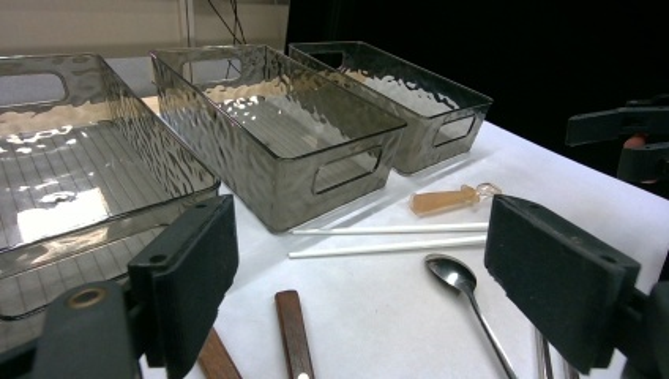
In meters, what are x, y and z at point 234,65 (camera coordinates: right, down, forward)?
(-0.133, -0.166, 0.458)

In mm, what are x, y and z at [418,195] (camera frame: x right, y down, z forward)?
(88, 6, 349)

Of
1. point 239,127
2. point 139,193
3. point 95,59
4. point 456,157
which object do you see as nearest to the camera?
point 239,127

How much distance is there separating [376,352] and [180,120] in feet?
0.999

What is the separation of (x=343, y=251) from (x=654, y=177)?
221 mm

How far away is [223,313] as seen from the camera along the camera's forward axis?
0.224 m

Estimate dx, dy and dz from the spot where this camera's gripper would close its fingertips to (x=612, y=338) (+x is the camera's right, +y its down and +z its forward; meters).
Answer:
(0.040, 0.020, -0.051)

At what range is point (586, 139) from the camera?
0.944ft

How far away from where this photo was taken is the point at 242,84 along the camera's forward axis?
479 millimetres

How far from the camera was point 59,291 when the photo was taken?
21.3 cm

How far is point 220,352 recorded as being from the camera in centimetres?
19.4

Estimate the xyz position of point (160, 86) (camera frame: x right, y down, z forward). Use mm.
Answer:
(-198, -118, 388)

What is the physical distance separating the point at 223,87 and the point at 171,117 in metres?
0.100

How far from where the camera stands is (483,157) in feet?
1.564

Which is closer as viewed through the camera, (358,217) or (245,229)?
(245,229)

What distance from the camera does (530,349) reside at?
24.0cm

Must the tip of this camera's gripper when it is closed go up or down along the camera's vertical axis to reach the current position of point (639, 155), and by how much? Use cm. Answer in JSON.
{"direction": "up", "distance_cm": 2.8}

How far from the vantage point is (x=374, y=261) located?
285mm

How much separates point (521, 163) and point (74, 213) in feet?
1.713

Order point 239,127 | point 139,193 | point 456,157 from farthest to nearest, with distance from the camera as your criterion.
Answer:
1. point 456,157
2. point 139,193
3. point 239,127

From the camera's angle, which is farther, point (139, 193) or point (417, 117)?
point (417, 117)

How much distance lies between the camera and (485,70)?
82.7cm

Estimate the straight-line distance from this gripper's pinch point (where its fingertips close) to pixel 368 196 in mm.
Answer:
244

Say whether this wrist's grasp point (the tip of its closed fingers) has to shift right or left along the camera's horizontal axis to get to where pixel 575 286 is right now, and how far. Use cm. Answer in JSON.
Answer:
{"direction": "right", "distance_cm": 3.5}

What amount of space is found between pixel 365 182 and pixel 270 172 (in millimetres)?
112

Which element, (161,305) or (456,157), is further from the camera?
(456,157)

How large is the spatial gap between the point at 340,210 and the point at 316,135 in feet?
0.473
